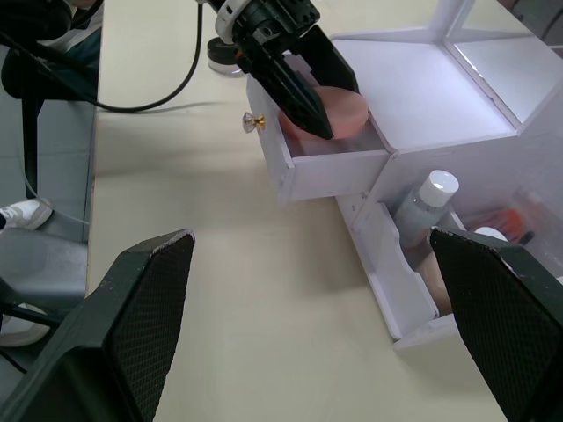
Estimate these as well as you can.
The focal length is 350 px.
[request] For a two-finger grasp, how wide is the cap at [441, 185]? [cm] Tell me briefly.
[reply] Edge to edge, the cap at [441, 185] spans 2.8cm.
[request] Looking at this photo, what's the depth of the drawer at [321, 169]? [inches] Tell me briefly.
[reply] The range from the camera to the drawer at [321, 169] is 9.8in.
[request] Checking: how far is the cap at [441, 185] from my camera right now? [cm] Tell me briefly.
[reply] The distance between the lens and the cap at [441, 185] is 25.2cm.
